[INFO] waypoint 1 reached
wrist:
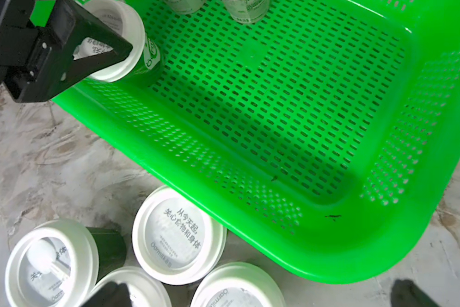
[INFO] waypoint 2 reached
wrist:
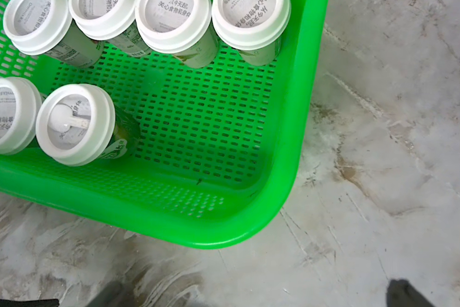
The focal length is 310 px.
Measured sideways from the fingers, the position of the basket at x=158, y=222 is 7.5 cm left.
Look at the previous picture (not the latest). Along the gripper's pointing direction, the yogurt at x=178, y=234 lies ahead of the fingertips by 11.7 cm.
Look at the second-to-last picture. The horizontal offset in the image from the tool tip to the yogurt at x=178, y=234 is 6.6 cm left.
